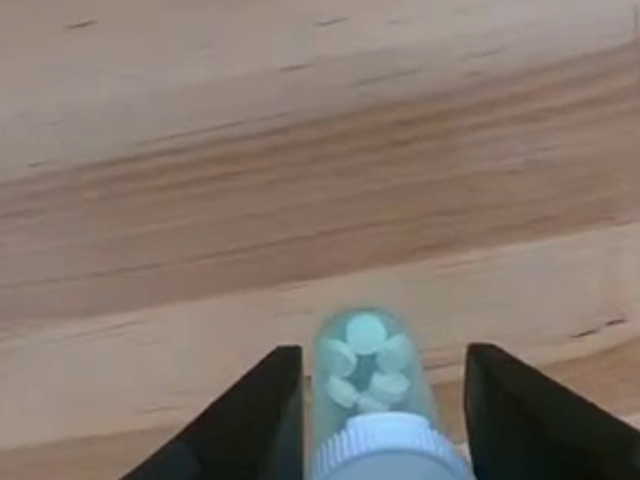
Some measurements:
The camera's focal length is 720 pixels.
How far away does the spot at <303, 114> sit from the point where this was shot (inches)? 5.8 inches
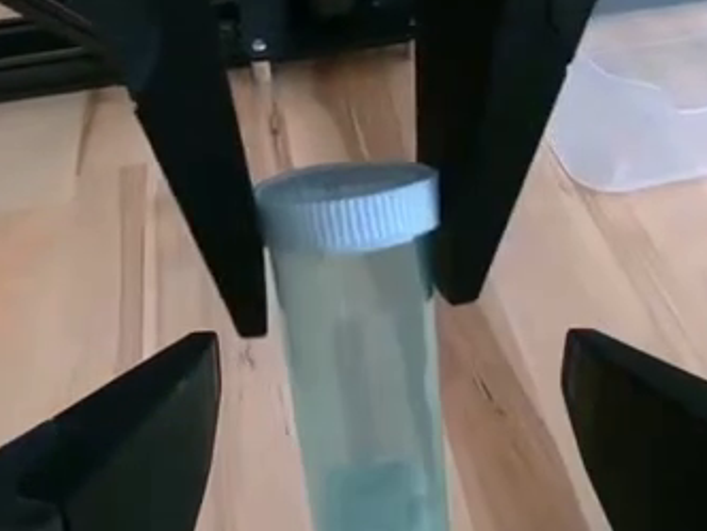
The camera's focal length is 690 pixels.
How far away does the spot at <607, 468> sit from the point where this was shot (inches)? 3.7 inches
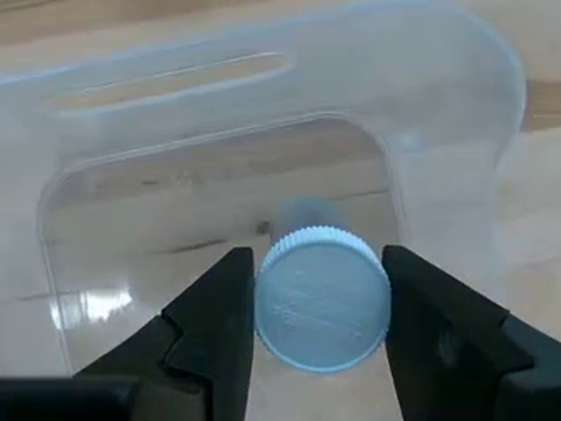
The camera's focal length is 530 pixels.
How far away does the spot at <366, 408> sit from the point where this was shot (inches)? 7.3 inches
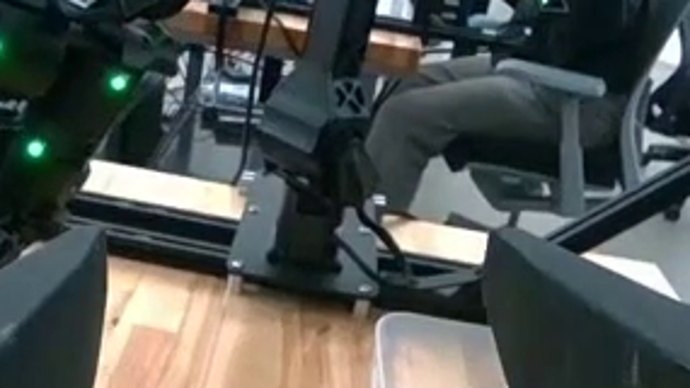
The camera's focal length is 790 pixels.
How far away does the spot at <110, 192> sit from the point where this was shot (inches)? 29.3 inches
